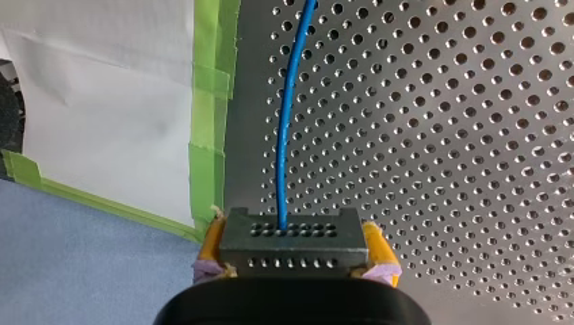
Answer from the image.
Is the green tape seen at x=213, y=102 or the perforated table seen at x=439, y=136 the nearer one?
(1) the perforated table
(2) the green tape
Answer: (1)
